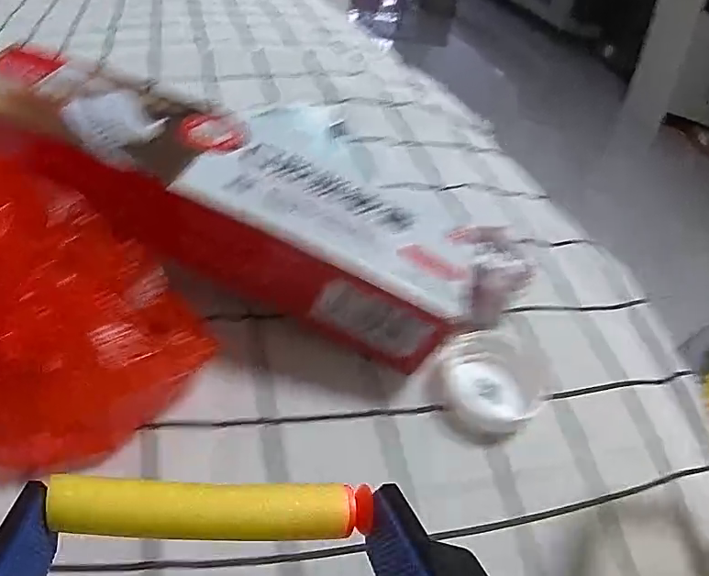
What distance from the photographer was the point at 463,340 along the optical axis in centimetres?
22.6

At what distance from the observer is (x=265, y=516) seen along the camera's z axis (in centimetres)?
10.6

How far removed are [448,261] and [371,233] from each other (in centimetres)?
3.0

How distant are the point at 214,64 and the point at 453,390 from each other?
1.018 feet

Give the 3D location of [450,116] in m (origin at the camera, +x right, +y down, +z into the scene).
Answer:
(0.074, -0.123, 0.394)

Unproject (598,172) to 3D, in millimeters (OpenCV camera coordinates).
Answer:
(1097, -514, 2296)

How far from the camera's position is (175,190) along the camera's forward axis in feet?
0.57

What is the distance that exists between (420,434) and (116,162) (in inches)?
5.40

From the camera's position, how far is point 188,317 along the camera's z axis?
173 millimetres

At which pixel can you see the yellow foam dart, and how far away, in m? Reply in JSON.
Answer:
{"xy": [204, 510], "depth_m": 0.103}

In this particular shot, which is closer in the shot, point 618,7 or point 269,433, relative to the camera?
point 269,433

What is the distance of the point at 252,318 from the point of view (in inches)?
8.31

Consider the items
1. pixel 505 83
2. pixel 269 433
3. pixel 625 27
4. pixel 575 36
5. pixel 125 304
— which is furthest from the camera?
pixel 575 36

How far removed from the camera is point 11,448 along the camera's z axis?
0.435ft

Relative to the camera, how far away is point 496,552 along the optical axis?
0.16m

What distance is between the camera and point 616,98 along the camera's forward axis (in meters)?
3.31

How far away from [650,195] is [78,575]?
8.674 feet

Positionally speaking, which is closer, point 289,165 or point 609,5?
point 289,165
